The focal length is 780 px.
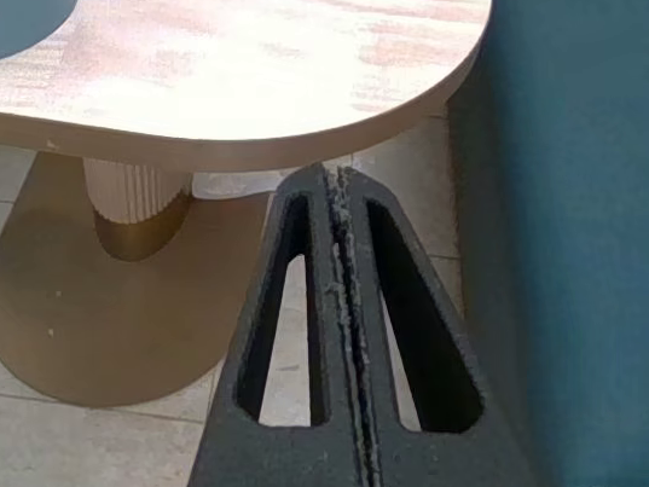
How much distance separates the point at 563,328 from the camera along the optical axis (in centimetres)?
65.7

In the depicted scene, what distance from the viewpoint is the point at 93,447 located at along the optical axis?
3.195 ft

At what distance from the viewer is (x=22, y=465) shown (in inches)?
37.32

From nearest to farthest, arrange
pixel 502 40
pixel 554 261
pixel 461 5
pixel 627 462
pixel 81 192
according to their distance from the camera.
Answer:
pixel 461 5
pixel 627 462
pixel 554 261
pixel 502 40
pixel 81 192

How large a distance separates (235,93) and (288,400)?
799 mm

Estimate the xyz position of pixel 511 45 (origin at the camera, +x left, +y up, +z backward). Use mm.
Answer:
(-205, 223, -887)

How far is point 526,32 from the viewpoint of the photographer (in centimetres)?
89.1

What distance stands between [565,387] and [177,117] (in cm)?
42.7

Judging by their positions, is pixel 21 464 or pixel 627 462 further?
pixel 21 464

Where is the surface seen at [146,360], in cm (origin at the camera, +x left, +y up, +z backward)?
(25.3, -16.3, -106.7)

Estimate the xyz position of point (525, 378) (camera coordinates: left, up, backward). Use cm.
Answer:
(-16.5, -11.4, -67.2)

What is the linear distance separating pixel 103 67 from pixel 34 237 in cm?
90.7

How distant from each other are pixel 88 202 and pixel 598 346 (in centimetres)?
85.2

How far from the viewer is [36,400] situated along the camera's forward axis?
39.45 inches

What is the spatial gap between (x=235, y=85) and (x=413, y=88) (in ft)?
0.264

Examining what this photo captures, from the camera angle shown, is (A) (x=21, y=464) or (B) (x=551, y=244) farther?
(A) (x=21, y=464)

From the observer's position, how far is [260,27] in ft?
1.197

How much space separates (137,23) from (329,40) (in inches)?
3.60

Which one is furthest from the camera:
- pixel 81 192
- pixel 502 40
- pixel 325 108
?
pixel 81 192

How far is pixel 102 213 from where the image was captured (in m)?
1.109

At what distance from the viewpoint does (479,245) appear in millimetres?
894

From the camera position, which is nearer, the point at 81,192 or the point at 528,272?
the point at 528,272

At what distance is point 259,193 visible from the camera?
4.190 feet
